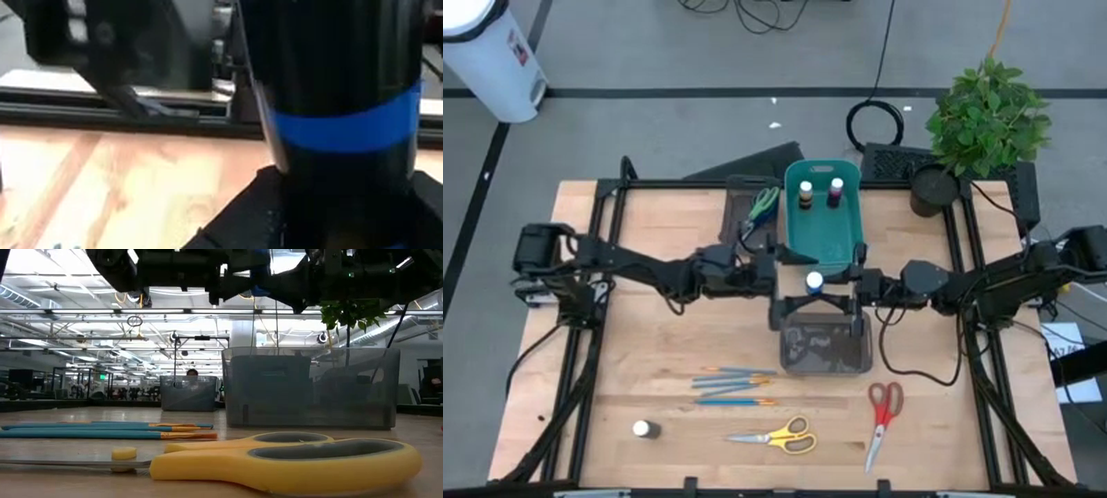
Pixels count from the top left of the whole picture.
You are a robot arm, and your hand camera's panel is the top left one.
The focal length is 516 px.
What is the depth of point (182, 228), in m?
0.45
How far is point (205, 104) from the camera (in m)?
0.65
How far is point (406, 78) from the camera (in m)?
0.09
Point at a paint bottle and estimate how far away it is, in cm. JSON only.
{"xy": [329, 21], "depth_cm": 8.3}
